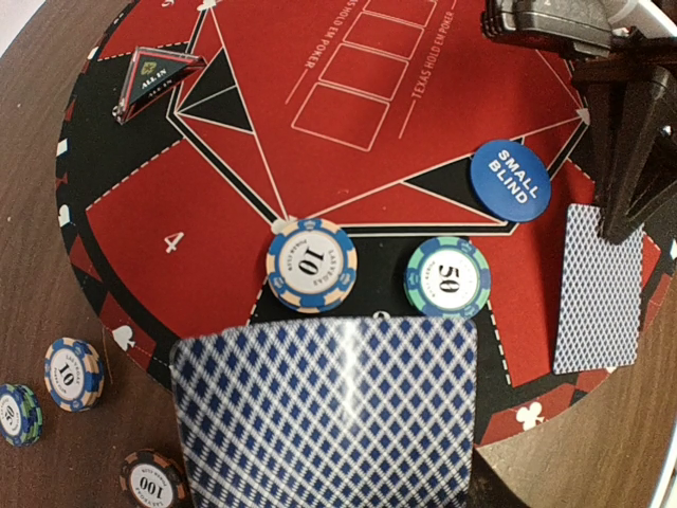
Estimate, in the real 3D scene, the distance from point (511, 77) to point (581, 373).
The distance separating point (511, 77) and point (581, 373) is roughly 18.2cm.

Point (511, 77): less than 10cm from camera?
no

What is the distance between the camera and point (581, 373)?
The camera sees point (581, 373) at a depth of 15.4cm.

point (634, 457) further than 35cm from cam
no

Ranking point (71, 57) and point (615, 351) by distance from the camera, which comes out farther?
Between point (71, 57) and point (615, 351), the one lying at greater depth is point (71, 57).

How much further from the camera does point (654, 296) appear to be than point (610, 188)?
Compared with point (610, 188), point (654, 296) is farther from the lens by 2.1cm.

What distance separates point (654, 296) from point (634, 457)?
The vector from point (654, 296) to point (634, 457) has a length of 9.8cm.

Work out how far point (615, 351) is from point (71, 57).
Point (615, 351) and point (71, 57) are 45.8cm apart.

